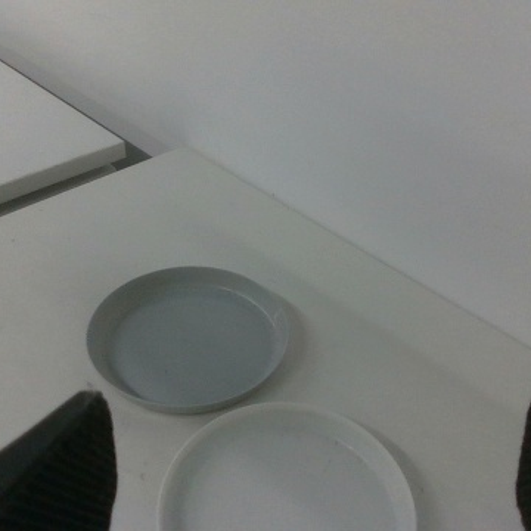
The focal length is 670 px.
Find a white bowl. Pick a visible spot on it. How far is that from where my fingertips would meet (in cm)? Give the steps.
Where the fingertips would meet: pixel (320, 442), depth: about 11.9 cm
White bowl: pixel (286, 472), depth: about 52.9 cm
Forward = object depth - fingertip depth = 52.9 - 11.9 = 41.0 cm
Right of the fingertips: about -0.4 cm
Down from the fingertips: about 13.3 cm
Total distance = sqrt(forward^2 + right^2 + down^2) = sqrt(41.0^2 + (-0.4)^2 + 13.3^2) = 43.1 cm
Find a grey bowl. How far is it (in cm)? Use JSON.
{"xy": [192, 339], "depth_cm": 62.8}
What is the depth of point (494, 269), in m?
0.65
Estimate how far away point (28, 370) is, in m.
0.59
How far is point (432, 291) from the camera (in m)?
0.71
